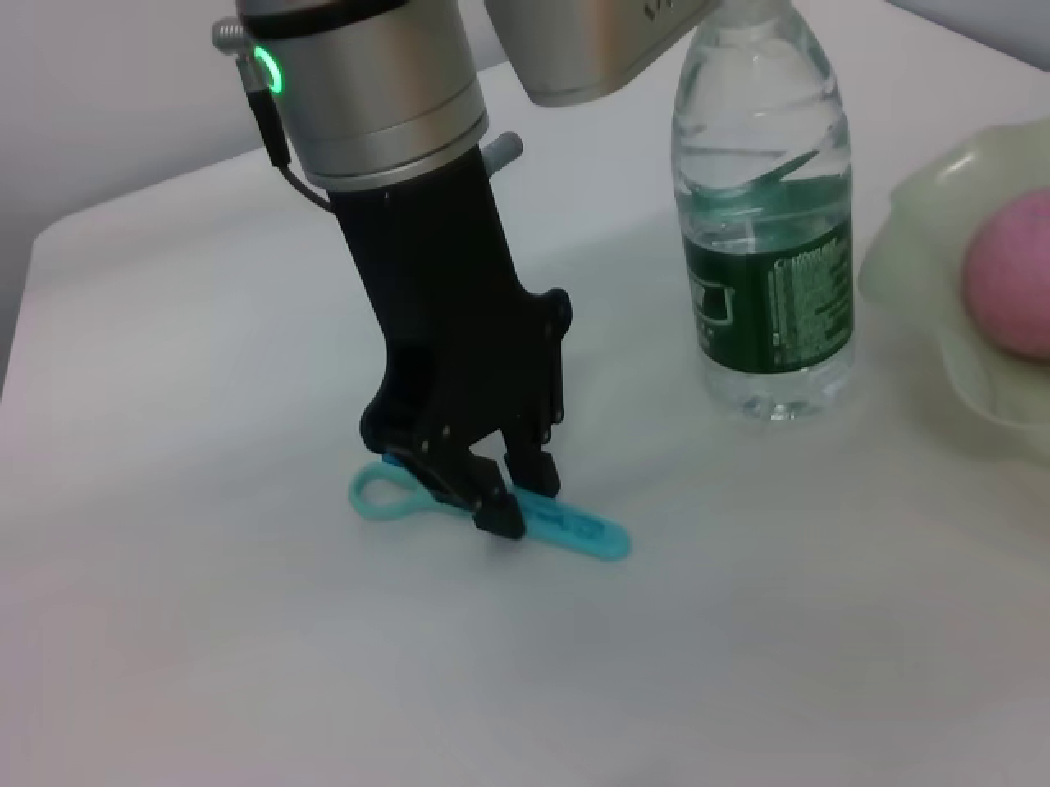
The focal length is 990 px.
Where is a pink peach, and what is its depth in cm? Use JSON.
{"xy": [1018, 271], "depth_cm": 35.4}
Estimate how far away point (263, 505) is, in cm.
41.9
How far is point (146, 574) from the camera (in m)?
0.40
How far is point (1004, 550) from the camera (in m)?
0.32
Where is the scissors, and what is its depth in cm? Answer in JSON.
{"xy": [566, 525], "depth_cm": 36.2}
